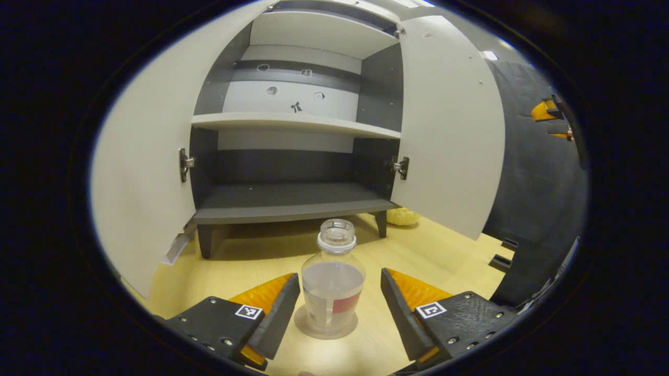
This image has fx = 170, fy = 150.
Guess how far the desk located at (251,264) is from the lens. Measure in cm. ~31 cm
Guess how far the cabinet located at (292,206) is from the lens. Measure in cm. ~36 cm
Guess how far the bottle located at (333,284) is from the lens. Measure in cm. ~11 cm
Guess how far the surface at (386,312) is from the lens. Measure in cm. ~22 cm
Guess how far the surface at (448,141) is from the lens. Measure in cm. ~29 cm
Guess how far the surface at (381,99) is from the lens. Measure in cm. ~49 cm
